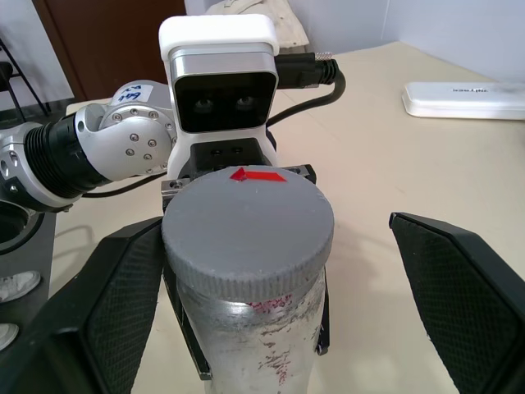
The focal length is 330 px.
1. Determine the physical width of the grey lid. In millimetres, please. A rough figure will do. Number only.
44
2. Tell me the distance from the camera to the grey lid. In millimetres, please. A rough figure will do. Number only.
81
